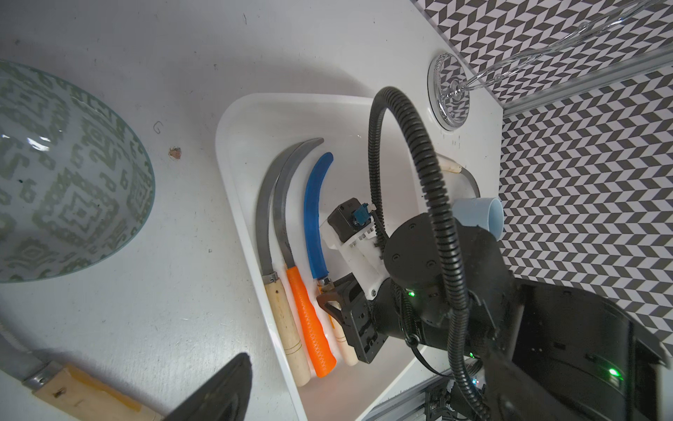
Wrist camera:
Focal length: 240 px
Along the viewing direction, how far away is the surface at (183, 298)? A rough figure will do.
Roughly 23 centimeters from the viewpoint.
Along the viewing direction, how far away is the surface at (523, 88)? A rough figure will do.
Roughly 68 centimeters from the viewpoint.
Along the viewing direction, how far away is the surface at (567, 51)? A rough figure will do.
Roughly 55 centimeters from the viewpoint.
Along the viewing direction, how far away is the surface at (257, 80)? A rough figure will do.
Roughly 27 centimeters from the viewpoint.
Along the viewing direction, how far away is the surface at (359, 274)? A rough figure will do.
Roughly 23 centimeters from the viewpoint.
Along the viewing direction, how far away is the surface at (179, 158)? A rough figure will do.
Roughly 23 centimeters from the viewpoint.
